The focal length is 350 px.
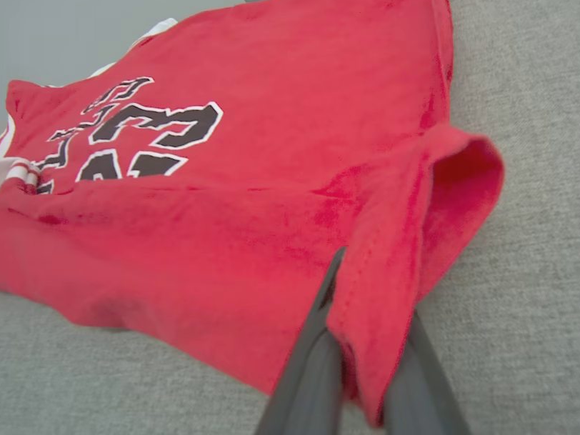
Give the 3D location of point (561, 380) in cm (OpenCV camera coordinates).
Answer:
(6.8, 4.1, 7.7)

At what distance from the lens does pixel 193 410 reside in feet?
0.393

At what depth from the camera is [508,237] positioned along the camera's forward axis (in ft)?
0.331

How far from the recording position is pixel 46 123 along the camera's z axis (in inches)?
12.58

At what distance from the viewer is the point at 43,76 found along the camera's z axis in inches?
32.84

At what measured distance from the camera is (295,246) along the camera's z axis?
5.10 inches

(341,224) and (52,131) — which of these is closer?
(341,224)

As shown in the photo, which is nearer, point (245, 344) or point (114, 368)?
point (245, 344)

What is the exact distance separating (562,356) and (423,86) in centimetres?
11.9

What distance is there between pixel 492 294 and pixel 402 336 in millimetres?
46

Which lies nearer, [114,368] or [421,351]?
[421,351]

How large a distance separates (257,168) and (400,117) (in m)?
0.067

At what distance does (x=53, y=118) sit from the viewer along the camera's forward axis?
1.045 ft

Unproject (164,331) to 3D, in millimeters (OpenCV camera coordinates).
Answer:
(-45, 42, 137)

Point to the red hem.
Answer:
(378,329)

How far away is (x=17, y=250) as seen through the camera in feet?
0.670

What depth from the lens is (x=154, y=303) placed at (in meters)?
0.140

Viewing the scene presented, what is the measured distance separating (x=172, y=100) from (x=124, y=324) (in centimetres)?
14.6
